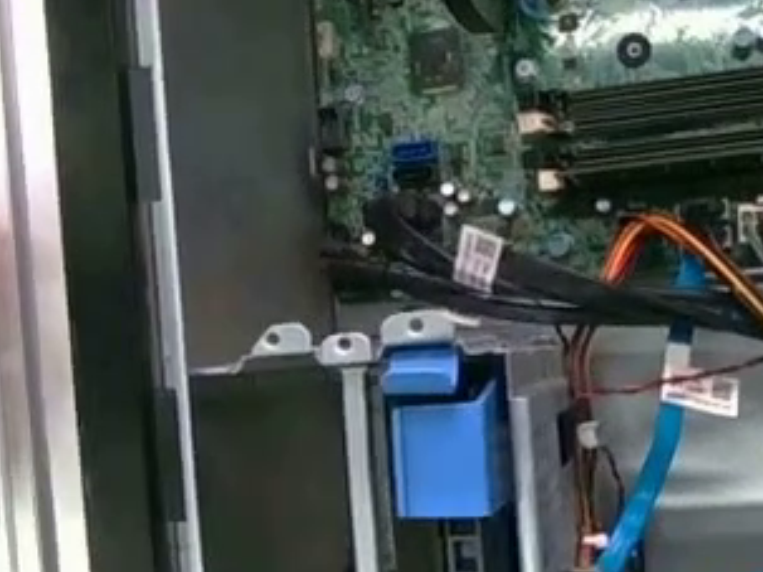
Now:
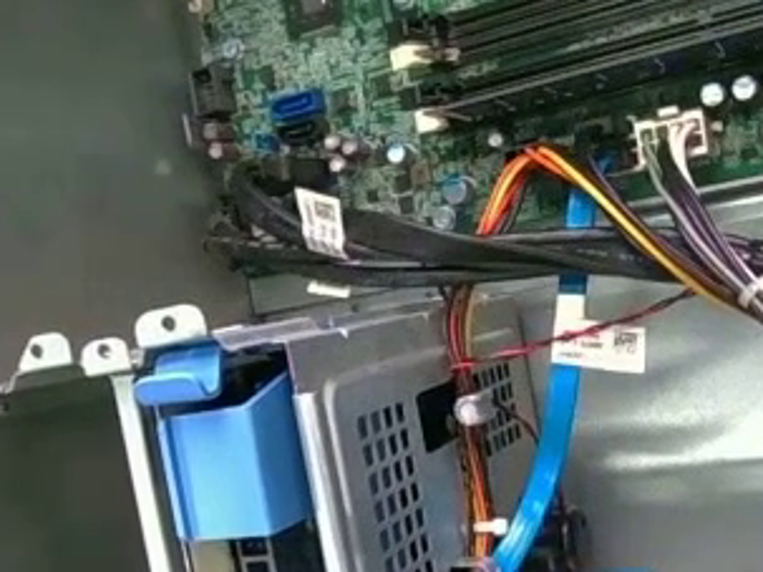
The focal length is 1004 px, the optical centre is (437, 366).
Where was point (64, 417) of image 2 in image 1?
[222, 406]
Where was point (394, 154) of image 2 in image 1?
[504, 207]
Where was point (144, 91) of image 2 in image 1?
[287, 122]
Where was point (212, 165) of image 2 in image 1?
[325, 195]
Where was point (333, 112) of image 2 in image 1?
[445, 162]
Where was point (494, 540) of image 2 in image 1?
[596, 552]
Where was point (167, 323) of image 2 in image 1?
[414, 325]
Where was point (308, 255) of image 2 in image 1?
[447, 285]
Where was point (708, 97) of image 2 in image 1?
out of view
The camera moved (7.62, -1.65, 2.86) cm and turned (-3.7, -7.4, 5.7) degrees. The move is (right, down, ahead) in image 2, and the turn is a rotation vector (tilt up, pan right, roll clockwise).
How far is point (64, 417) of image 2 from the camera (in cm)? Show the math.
In image 1: (222, 406)
Lens distortion: small
Corrected for the turn = (222, 406) rotated by (3.7, 7.4, -5.7) degrees = (356, 355)
Parallax in x = 356 − 64 = 292 px
Pixels from centre = 356 − 437 = -81 px
Depth = (focal length × move right − pixels from centre × move ahead) ÷ parallax = (1004 × 7.62 − (-81) × 2.86) ÷ 292 = (7650.48 − (-231.66)) ÷ 292 = 7882.14 ÷ 292 = 27.0 cm
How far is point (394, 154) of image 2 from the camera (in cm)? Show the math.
In image 1: (504, 207)
Lens distortion: small
Corrected for the turn = (504, 207) rotated by (3.7, 7.4, -5.7) degrees = (618, 124)
Parallax in x = 618 − 394 = 224 px
Pixels from centre = 618 − 437 = 181 px
Depth = (focal length × move right − pixels from centre × move ahead) ÷ parallax = (1004 × 7.62 − 181 × 2.86) ÷ 224 = (7650.48 − 517.66) ÷ 224 = 7132.82 ÷ 224 = 31.8 cm
